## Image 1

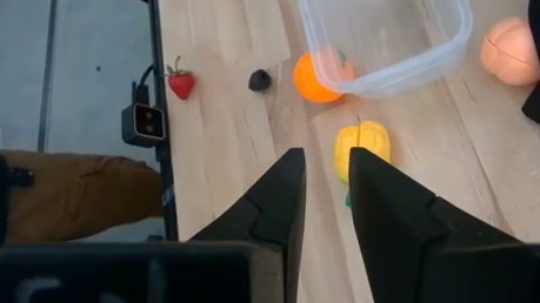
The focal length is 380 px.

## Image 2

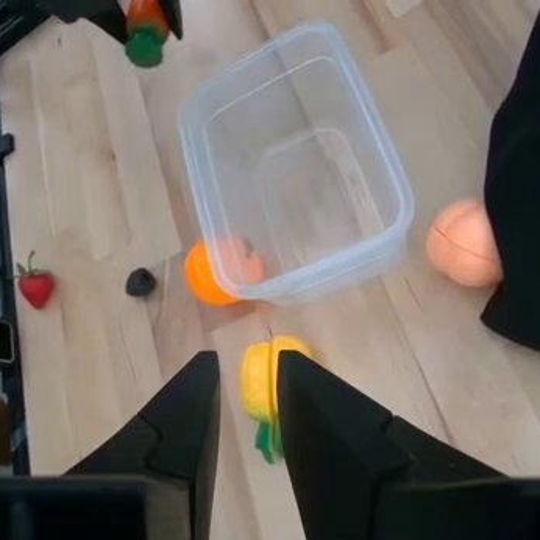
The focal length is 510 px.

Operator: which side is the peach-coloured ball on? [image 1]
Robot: right
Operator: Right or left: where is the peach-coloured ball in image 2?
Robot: right
